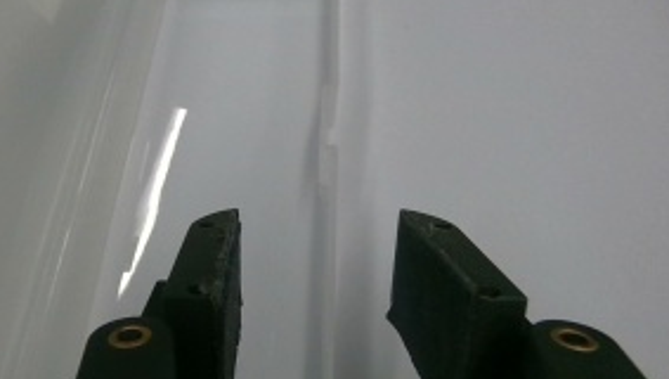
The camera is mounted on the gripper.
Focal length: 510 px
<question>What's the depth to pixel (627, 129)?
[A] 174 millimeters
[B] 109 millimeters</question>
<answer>A</answer>
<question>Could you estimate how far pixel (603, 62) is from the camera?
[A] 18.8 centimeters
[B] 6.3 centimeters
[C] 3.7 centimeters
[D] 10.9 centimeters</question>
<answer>A</answer>
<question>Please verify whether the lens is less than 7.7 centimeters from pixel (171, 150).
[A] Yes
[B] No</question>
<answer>B</answer>
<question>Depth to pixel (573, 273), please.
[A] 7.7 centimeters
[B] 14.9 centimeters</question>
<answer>B</answer>
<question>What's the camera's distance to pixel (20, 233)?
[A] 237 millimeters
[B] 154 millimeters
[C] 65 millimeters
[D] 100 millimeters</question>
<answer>B</answer>
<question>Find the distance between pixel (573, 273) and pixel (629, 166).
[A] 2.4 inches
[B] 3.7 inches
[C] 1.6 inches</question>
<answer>C</answer>
